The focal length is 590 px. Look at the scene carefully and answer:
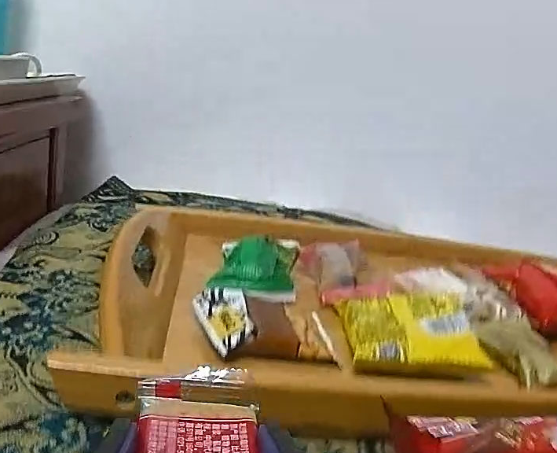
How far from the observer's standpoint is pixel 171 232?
408 mm

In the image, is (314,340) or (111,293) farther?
(314,340)

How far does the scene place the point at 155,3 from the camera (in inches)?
25.62

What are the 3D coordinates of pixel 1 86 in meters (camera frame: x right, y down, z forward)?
(-0.222, -0.120, 0.432)

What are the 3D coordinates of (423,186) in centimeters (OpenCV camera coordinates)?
(17.9, -5.1, 71.1)

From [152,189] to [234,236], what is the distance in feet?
0.924

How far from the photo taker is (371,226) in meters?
0.652

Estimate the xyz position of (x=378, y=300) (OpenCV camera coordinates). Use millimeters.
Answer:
(56, 40, 321)

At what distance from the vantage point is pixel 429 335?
282 millimetres

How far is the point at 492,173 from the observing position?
0.708 metres

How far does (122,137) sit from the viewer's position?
0.688 metres

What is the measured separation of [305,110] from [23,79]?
333 millimetres

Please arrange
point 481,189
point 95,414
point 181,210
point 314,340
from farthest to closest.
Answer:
point 481,189 > point 181,210 > point 314,340 > point 95,414

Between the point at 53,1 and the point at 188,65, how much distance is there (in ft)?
0.620

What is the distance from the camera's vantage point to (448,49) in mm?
671

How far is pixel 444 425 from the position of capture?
196 millimetres

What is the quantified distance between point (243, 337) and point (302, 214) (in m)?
0.360

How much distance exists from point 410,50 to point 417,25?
3.3cm

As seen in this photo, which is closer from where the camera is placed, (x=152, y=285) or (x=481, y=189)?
(x=152, y=285)

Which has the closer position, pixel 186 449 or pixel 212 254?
pixel 186 449

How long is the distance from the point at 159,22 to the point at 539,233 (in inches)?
21.48

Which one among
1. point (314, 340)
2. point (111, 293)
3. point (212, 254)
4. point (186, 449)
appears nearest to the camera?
point (186, 449)

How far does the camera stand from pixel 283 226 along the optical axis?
1.493 ft
